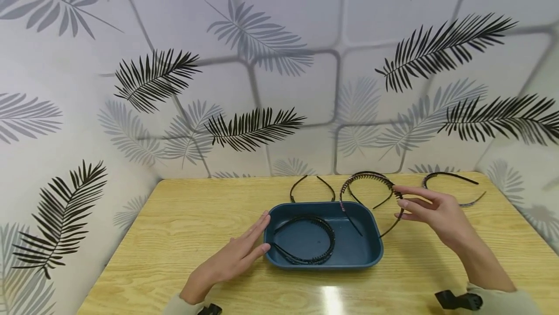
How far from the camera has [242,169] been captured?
0.719 m

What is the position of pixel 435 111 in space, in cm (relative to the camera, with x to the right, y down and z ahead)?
(37.5, -12.3, 53.9)

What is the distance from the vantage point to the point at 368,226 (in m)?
0.531

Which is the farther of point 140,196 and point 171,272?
point 140,196

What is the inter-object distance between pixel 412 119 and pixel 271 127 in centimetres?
35.4

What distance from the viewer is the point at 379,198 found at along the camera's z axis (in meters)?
0.604

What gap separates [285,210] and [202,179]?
12.70 inches

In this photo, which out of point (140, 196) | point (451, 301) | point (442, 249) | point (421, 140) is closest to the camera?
point (451, 301)

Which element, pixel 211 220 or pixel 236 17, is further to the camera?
pixel 211 220

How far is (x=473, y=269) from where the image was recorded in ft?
1.154

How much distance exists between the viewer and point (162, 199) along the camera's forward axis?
692 millimetres

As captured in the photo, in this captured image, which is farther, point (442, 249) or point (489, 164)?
point (489, 164)

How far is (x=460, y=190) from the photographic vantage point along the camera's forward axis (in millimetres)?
602

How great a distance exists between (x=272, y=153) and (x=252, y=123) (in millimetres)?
120

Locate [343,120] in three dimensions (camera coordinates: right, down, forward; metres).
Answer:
(0.166, -0.106, 0.577)

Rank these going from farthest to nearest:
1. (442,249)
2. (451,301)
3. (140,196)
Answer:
(140,196) → (442,249) → (451,301)

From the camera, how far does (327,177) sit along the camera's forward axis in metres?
0.690

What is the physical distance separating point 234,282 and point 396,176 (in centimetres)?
53.7

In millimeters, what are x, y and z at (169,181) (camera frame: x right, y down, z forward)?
(-368, 87, 760)

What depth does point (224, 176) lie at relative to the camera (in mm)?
733

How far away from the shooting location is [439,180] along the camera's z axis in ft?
2.074

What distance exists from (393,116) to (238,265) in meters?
0.510

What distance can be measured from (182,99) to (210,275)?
43.0 cm
